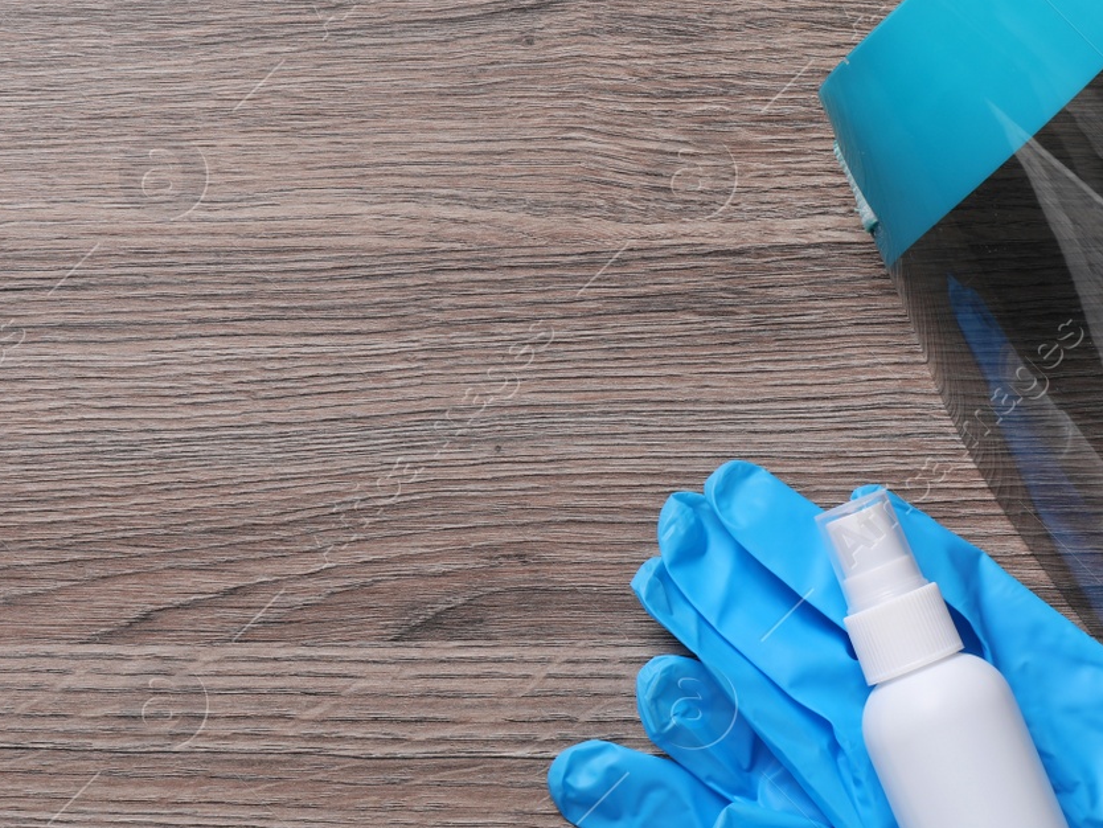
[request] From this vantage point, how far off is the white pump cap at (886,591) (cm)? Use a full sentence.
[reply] The range from the camera to the white pump cap at (886,591) is 33.9 centimetres.
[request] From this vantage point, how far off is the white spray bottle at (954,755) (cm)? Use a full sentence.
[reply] The range from the camera to the white spray bottle at (954,755) is 33.3 centimetres.
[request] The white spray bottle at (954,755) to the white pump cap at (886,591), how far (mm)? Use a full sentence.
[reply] In the real scene, the white spray bottle at (954,755) and the white pump cap at (886,591) are separated by 38 millimetres, point to point.
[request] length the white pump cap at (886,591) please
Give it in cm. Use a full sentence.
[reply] Taking its longest dimension, the white pump cap at (886,591) measures about 4.0 centimetres.
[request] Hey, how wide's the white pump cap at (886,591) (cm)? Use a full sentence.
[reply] The real width of the white pump cap at (886,591) is roughly 1.8 centimetres.
